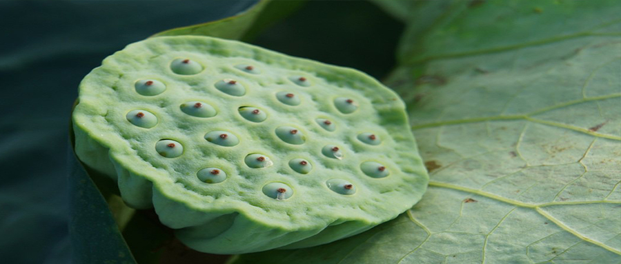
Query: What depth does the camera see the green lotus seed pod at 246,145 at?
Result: About 24.9 cm from the camera.
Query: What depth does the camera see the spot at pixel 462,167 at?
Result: About 28.3 cm from the camera.
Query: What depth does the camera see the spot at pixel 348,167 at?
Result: About 26.1 cm from the camera.
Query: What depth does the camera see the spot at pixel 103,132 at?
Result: About 23.6 cm from the camera.
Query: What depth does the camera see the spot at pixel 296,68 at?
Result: About 28.8 cm from the camera.
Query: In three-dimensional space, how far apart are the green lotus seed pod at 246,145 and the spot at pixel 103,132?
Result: About 3.9 cm apart.
